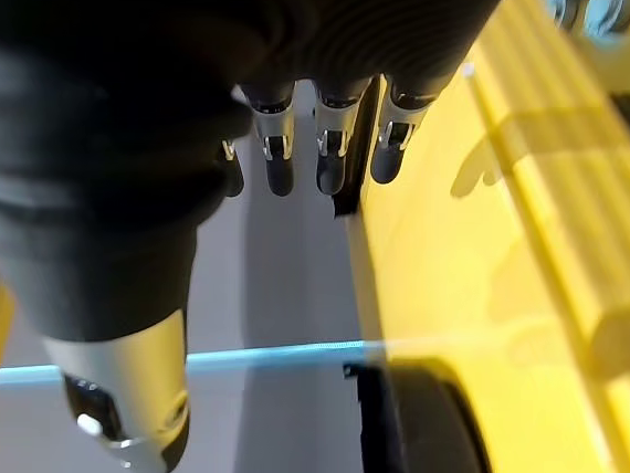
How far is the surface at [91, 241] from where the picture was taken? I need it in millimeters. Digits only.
51
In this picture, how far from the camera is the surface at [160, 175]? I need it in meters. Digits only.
0.051
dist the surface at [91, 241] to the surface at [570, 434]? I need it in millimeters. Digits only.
209
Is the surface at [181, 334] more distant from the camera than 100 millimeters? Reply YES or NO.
NO.
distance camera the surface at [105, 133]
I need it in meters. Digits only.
0.044
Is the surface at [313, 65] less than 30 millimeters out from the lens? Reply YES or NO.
NO.
